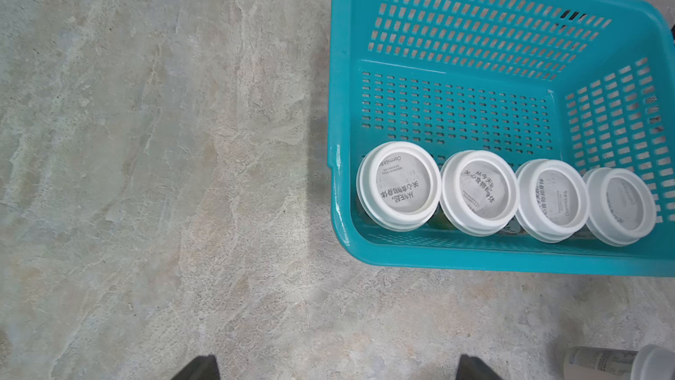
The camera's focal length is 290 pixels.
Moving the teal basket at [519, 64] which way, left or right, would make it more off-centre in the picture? right
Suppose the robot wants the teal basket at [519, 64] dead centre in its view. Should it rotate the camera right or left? right
